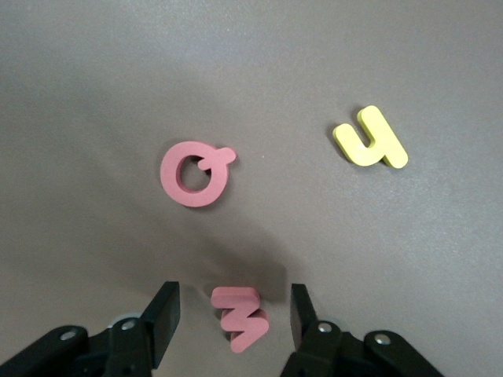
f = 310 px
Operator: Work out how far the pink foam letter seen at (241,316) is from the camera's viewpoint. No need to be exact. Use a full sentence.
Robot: Along the camera's viewing axis, the pink foam letter seen at (241,316) is 159 mm out.
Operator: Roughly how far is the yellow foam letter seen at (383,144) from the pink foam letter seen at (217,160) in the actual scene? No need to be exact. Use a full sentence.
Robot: In the real scene, the yellow foam letter seen at (383,144) and the pink foam letter seen at (217,160) are separated by 80 mm, point to point.
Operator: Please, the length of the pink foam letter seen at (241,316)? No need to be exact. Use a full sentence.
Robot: The object referred to as the pink foam letter seen at (241,316) is roughly 32 mm long.
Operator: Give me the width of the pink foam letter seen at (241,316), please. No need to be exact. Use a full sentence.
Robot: The true width of the pink foam letter seen at (241,316) is 21 mm.
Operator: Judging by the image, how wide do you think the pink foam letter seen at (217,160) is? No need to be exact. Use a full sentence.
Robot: The pink foam letter seen at (217,160) is roughly 32 mm across.
